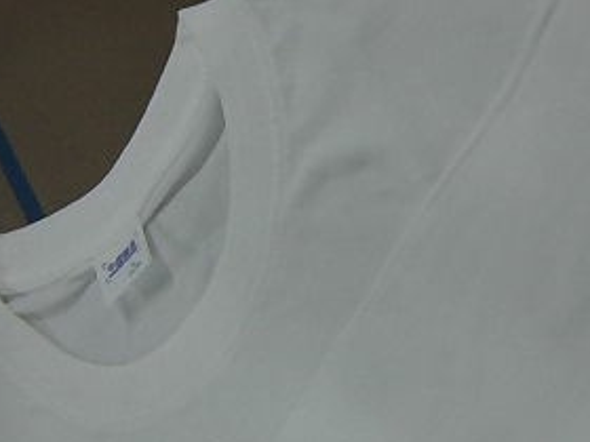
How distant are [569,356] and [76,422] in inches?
8.72

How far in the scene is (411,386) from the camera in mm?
326

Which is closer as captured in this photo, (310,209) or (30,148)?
(310,209)

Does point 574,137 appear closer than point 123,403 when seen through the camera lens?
Yes

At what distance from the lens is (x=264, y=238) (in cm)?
36.7

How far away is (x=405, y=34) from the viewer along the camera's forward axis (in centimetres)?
33.2

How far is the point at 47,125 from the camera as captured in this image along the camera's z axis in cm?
44.4

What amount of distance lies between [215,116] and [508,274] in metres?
0.138

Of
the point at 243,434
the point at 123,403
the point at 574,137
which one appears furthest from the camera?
the point at 123,403

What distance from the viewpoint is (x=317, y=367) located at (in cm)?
35.1

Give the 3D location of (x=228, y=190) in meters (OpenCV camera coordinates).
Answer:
(-0.025, -0.012, 0.379)

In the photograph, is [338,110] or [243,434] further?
[243,434]

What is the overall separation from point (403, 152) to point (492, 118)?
0.117 feet

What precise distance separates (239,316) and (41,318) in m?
0.110

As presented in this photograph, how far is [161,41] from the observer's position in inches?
15.92

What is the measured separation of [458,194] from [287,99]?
0.264 ft

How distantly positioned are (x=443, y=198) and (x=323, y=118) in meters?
0.058

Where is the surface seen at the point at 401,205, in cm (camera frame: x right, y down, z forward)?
(3.6, -0.5, 33.1)

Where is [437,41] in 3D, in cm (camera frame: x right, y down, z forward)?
(4.8, -6.1, 32.4)

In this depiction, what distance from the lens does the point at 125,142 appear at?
1.361 feet

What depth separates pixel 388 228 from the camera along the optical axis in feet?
1.095

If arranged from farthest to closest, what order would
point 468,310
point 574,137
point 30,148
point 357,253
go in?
point 30,148, point 357,253, point 468,310, point 574,137

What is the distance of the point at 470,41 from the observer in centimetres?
31.5
